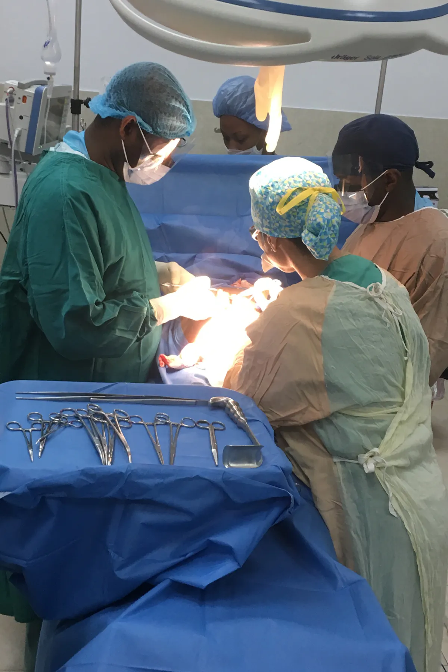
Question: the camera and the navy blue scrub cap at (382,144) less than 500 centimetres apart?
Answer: Yes

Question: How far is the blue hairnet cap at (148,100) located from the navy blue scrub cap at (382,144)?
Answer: Estimated: 76 centimetres.

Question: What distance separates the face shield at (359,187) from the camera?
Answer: The face shield at (359,187) sits about 267 centimetres away.

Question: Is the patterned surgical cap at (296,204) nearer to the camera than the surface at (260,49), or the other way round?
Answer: That would be the surface at (260,49).

